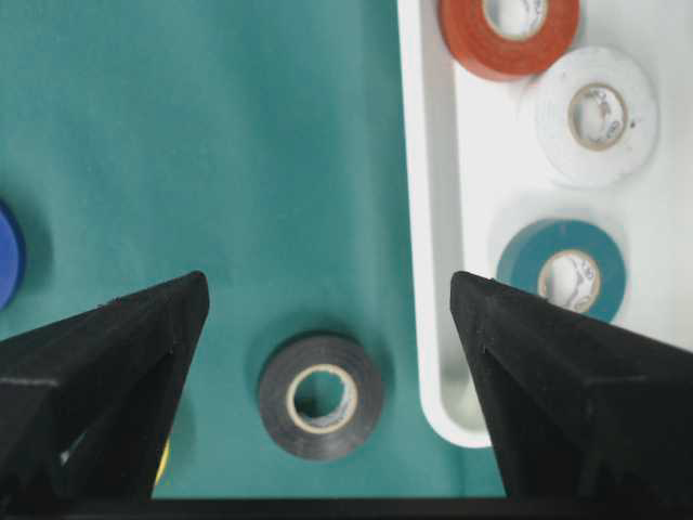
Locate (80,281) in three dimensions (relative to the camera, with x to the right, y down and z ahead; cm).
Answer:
(-13.1, 0.5, 35.1)

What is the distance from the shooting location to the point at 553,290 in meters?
0.402

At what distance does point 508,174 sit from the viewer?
393mm

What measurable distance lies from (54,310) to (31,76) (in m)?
0.114

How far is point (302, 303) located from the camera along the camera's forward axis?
37.5cm

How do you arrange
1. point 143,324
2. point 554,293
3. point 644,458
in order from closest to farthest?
point 644,458 < point 143,324 < point 554,293

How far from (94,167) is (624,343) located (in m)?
0.301

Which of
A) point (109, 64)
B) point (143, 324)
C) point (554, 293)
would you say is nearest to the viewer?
point (143, 324)

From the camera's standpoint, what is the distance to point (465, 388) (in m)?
0.395

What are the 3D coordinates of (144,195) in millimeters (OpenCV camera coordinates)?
(-100, -38, 354)

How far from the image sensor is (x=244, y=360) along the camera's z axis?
0.372m

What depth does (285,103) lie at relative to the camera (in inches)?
14.34

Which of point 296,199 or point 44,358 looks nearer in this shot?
point 44,358

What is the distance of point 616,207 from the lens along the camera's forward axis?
1.339ft

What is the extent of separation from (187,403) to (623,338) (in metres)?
0.295

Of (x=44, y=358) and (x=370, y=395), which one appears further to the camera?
(x=370, y=395)

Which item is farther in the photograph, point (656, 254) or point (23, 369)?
point (656, 254)

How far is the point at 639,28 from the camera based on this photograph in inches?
15.78

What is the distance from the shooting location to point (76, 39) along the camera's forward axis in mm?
341

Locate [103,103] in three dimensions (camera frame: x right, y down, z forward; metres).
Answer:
(-0.118, -0.082, 0.346)

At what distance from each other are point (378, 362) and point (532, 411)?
0.862ft

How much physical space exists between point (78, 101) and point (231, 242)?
101 millimetres
